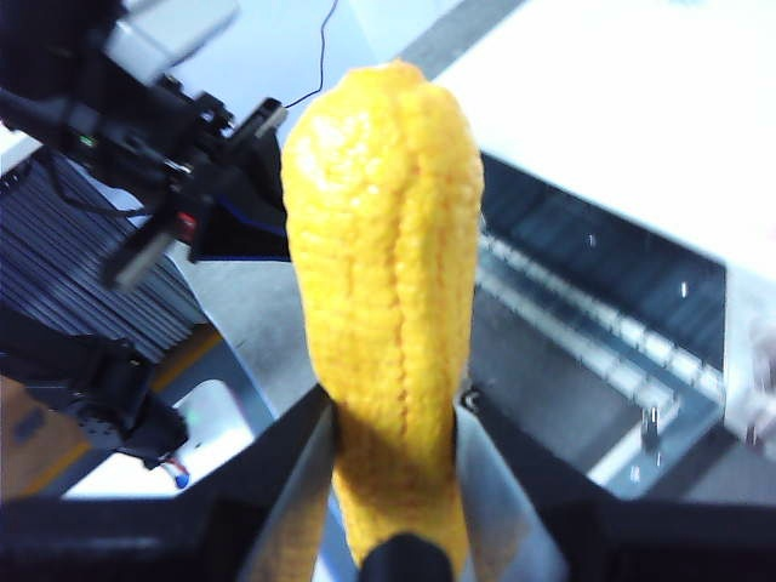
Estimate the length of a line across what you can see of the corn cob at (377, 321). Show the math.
Physical span ≈ 3.4 cm
Edge pixels: (306, 321), (471, 321)
Span in pixels = 471 - 306 = 165 px
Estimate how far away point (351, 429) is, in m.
0.10
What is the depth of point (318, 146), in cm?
9.5
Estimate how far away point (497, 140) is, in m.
0.40
